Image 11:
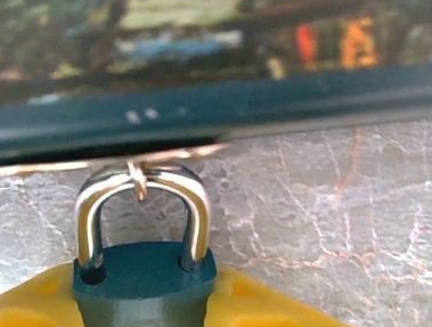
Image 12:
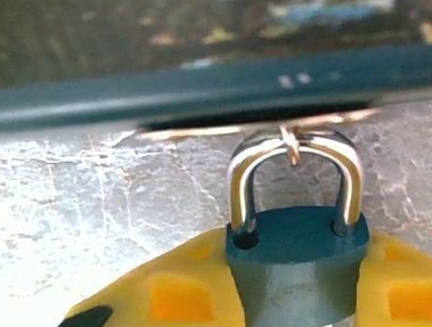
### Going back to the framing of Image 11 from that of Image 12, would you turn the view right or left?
Right.

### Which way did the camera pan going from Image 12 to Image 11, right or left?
Right.

